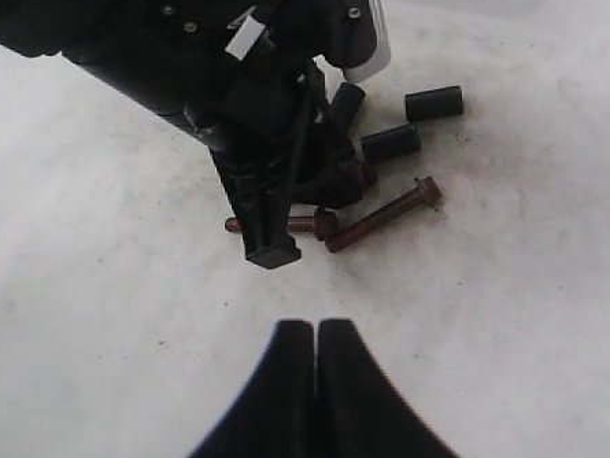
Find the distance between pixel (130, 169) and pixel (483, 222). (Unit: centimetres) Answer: Straight line: 24.9 cm.
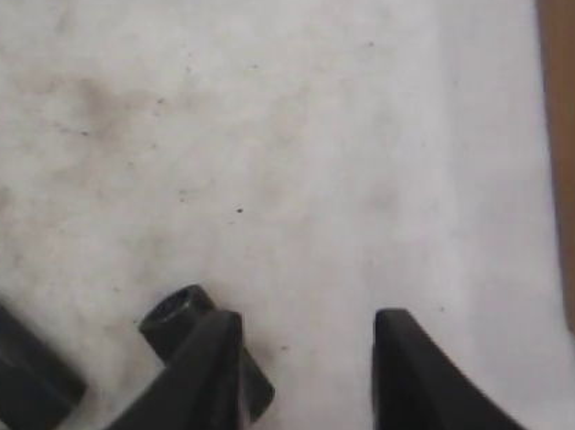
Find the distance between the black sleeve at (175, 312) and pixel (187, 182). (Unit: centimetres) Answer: Straight line: 3.3 cm.
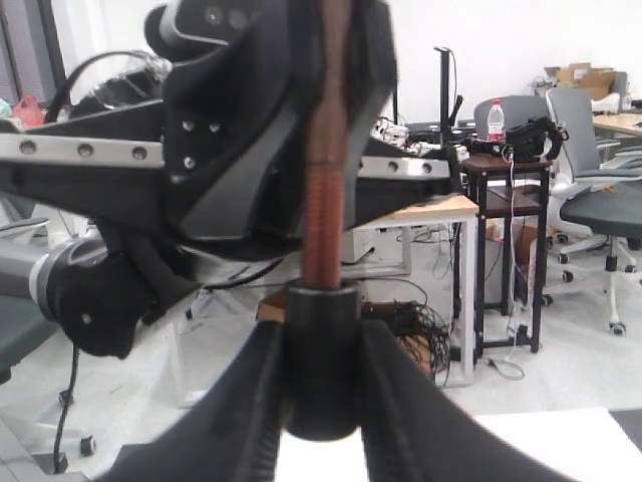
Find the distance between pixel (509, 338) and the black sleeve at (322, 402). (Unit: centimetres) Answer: Straight line: 231.8 cm.
